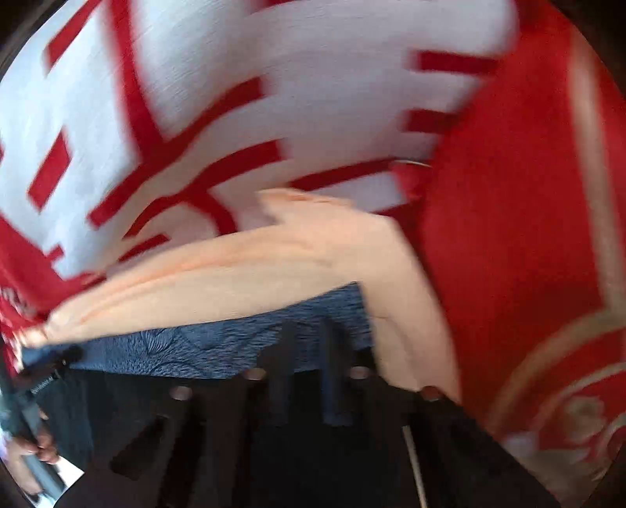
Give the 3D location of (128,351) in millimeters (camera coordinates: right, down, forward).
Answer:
(-149, 72, 150)

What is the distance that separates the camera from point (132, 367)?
146mm

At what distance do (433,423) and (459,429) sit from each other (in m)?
0.010

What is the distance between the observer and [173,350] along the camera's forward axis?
14.2cm

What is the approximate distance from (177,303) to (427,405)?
157 millimetres

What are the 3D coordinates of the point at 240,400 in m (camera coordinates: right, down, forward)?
(-0.022, 0.045, 0.069)

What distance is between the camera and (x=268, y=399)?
0.074 metres

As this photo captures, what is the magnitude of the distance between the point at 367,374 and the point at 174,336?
13.1 centimetres

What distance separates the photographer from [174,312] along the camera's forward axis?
0.149 metres

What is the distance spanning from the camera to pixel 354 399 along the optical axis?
7.6cm

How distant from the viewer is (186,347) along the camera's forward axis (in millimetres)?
141

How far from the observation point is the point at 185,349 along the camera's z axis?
0.462ft

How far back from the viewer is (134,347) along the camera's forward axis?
0.491 feet

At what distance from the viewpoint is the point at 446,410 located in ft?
0.200

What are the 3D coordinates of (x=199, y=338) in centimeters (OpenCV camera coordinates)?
(-7.0, 4.8, 14.1)

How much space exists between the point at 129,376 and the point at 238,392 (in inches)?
6.01

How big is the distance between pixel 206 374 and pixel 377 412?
11.3 centimetres
